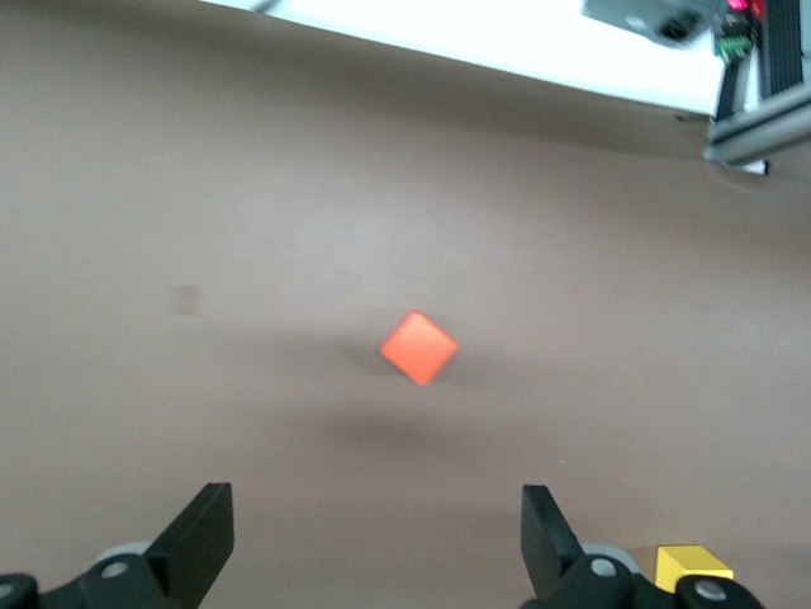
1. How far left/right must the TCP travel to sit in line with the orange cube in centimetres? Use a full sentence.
Relative to the jaws, the side-to-side position of the orange cube is 1.8 cm to the right.
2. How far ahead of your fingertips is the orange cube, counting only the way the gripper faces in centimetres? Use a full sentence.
The orange cube lies ahead of the gripper tips, along the gripper axis, by 28.0 cm.
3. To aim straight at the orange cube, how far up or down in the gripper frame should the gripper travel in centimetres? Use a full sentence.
The tool-frame vertical offset from the gripper line to the orange cube comes out to 0.3 cm up.
